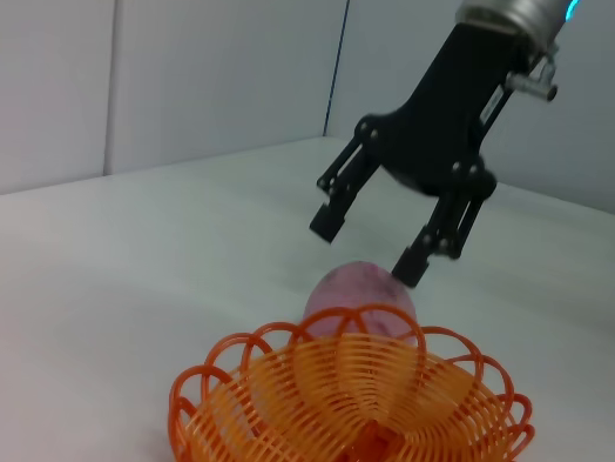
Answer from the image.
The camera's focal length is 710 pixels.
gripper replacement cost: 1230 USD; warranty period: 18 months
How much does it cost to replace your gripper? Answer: Replacing my gripper costs 1230 USD.
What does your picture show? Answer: It shows a black two-fingered gripper above a pink rounded object and an orange basket on a white surface.
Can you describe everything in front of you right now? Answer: I see an orange woven-looking basket with a looped rim on a white surface, with a pinkish round object just behind it. A dark robotic gripper with two fingers reaches in from the upper right, and plain pale panels stand in the background.
How far from the camera would you say the pale wall near (182, 62) is in cm? No need to be exact. Answer: The camera is 68 centimetres from the pale wall near (182, 62).
